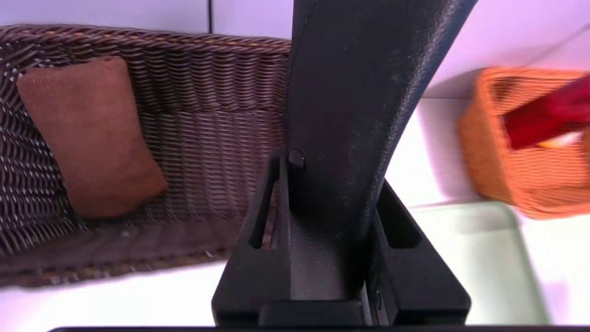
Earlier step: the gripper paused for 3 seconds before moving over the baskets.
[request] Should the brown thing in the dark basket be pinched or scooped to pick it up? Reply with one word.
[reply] Pinched
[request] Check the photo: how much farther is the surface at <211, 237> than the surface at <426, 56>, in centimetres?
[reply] 19.2 centimeters
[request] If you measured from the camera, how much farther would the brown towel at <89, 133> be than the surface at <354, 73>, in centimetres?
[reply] 16.3 centimeters
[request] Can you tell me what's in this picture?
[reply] A black gripper reaches over a white surface with a dark woven basket holding a brown cloth, an orange basket with a red item inside, and a pale green tray.
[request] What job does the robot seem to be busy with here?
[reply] Sorting items between containers
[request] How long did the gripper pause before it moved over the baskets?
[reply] It paused for 3 seconds.
